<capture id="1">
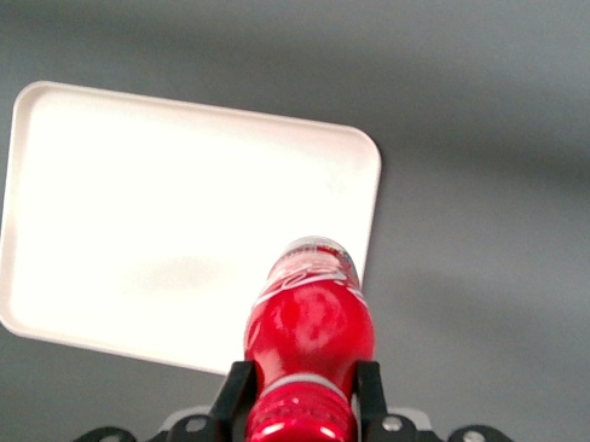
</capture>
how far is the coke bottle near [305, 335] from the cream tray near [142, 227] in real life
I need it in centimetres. 37.5
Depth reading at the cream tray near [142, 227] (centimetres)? 48.2
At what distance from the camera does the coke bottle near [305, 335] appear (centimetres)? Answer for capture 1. 14.2
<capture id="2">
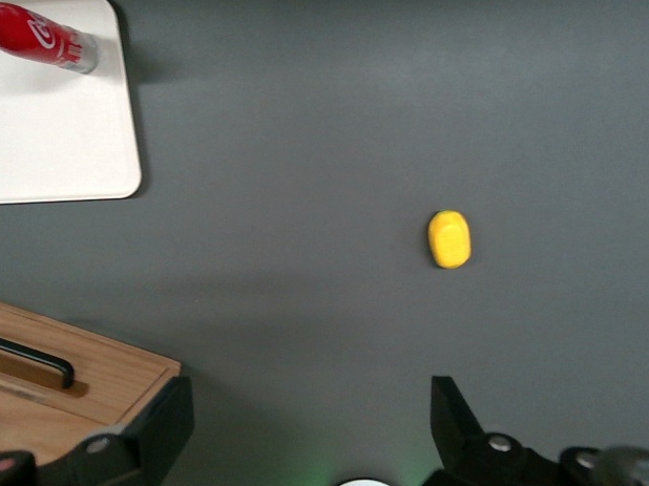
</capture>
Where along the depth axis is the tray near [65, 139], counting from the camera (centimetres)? 56.7
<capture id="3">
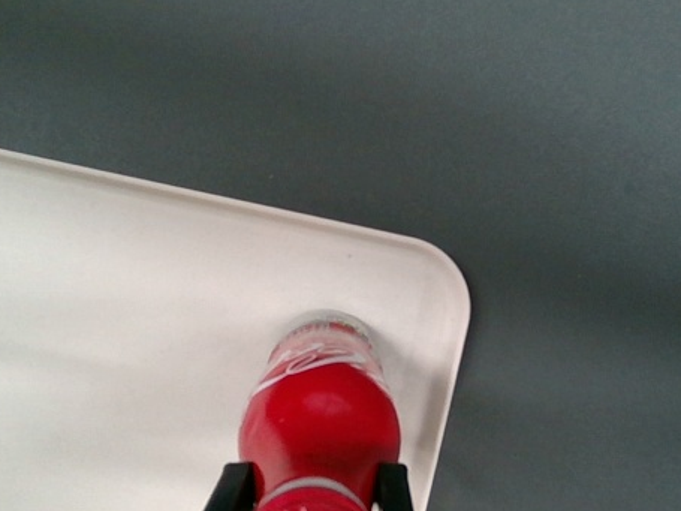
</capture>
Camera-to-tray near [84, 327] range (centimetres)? 28.3
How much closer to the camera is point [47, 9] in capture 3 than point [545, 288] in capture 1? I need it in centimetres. 15.3
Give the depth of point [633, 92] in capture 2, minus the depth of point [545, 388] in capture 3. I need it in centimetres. 23.1
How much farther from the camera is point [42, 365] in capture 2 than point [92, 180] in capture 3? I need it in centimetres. 25.2
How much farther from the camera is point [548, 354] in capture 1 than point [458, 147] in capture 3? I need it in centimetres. 15.9
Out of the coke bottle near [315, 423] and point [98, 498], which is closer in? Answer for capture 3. coke bottle near [315, 423]
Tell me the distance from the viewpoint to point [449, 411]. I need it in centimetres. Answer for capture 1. 46.1
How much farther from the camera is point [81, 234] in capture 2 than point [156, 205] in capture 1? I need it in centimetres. 12.3
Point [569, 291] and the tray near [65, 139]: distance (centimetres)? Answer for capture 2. 75.3
